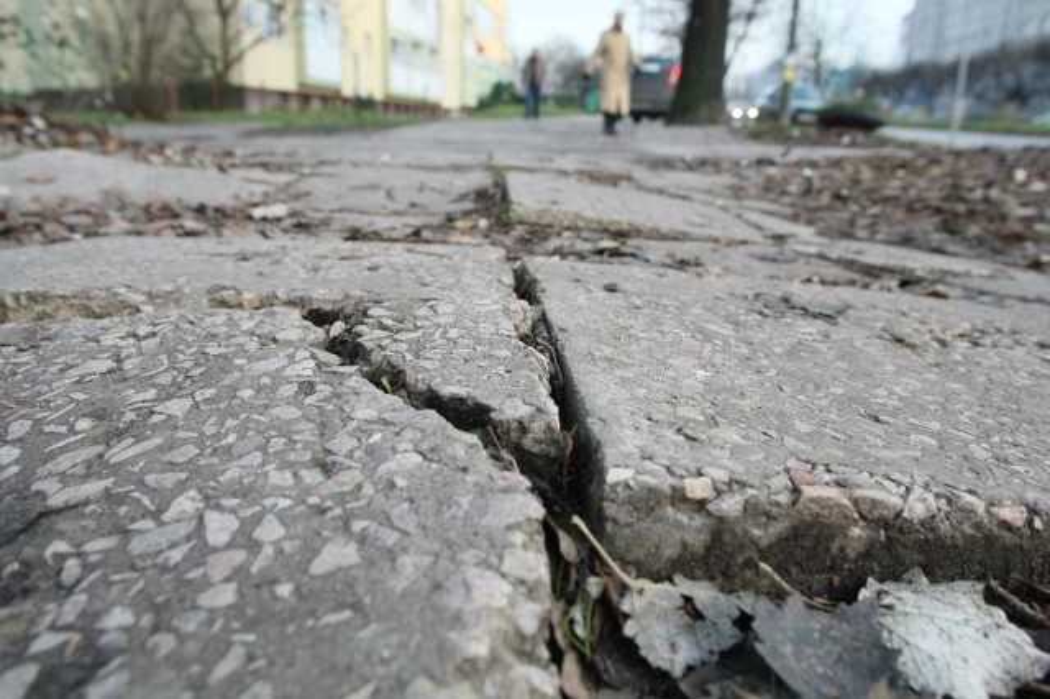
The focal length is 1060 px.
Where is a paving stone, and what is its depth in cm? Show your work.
Pixel: (619, 209)
Opposite edges: (507, 186), (760, 235)
Size in pixels = √((760 − 507)² + (235 − 186)²) = 258 px
Real size ≈ 38.0 cm
Distance = focal length × real size / size in pixels = 1060 × 38.0 / 258 = 156.1 cm
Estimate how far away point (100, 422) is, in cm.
62.3
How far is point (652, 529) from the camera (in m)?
0.556
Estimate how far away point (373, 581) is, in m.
0.492
